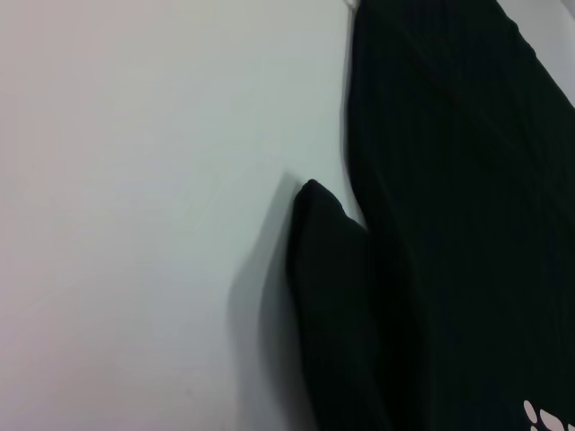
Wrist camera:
Which is further into the scene, the point at x=476, y=229 or the lifted sleeve near x=332, y=268? Answer in JSON.
=> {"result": "point at x=476, y=229"}
What distance separates the point at x=163, y=251 from the camera, in cm? Answer in JSON.
=> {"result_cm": 17.9}
Please give distance of the point at x=190, y=98 from the lifted sleeve near x=332, y=268. I need it in cm. Answer in JSON.
=> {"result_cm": 9.3}
How far does the camera sit from the point at x=452, y=80, in cm? Answer in JSON.
=> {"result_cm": 41.5}
I'd like the distance from the camera to the point at x=532, y=351. I need it in cm. Answer in JSON.
=> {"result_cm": 35.2}
